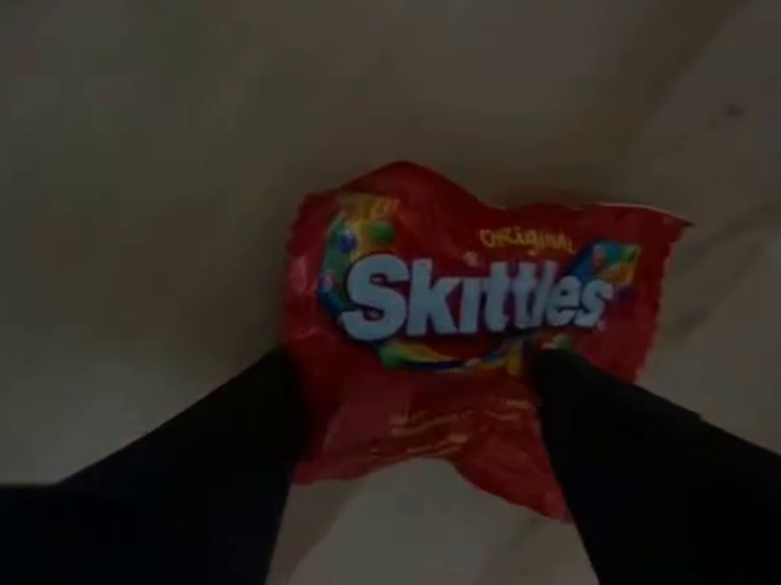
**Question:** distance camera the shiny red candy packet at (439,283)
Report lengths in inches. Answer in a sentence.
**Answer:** In this image, the depth of the shiny red candy packet at (439,283) is roughly 3.6 inches.

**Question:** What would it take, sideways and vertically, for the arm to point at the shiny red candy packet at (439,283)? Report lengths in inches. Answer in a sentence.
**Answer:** For a straight-on approach to the shiny red candy packet at (439,283), shift the end effector 0.0 inches to the right and 0.9 inches up.

